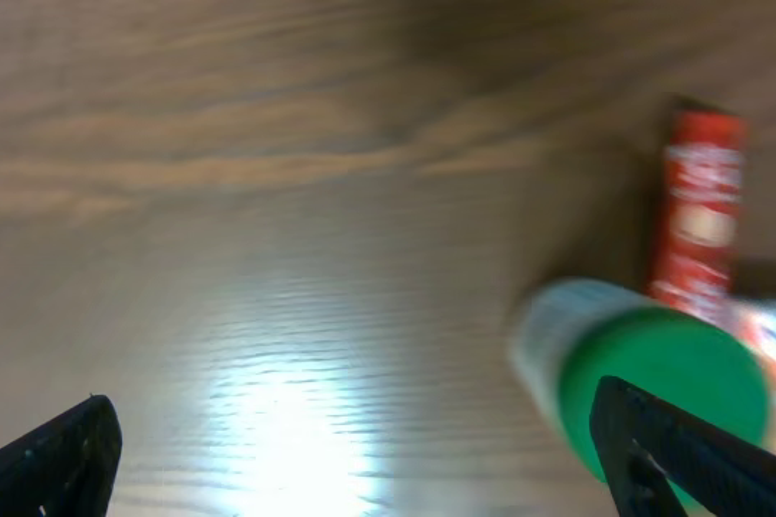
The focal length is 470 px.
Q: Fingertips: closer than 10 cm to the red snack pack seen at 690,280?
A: No.
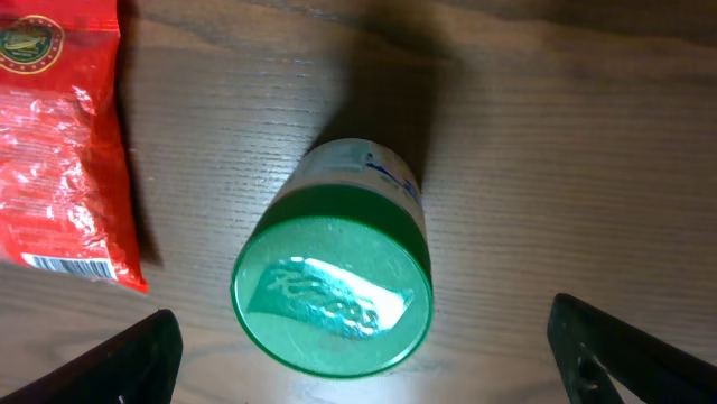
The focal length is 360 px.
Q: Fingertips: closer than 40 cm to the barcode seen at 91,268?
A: Yes.
